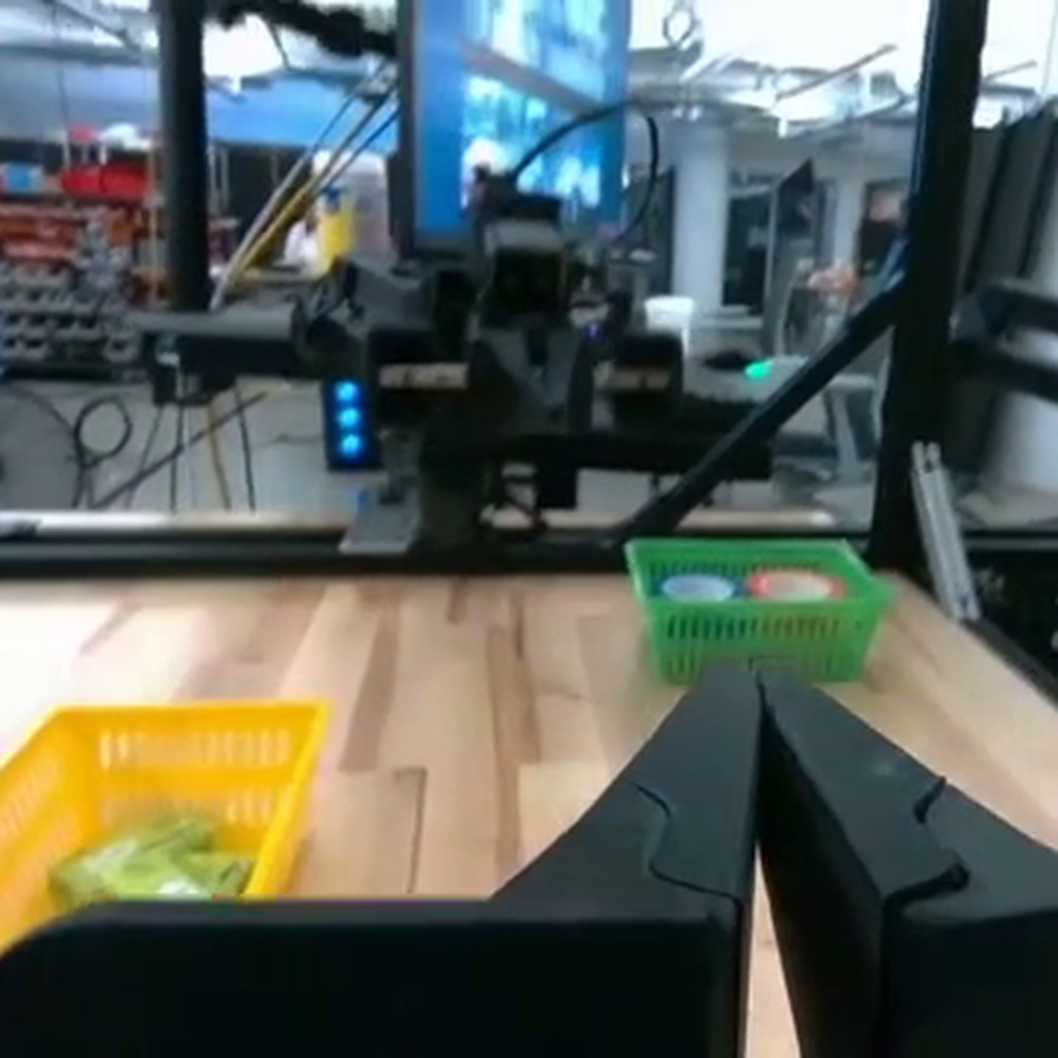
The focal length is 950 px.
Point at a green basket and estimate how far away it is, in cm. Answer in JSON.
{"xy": [806, 636], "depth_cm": 58.7}
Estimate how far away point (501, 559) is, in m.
0.74
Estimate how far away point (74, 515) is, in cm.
79.1
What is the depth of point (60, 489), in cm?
312.7
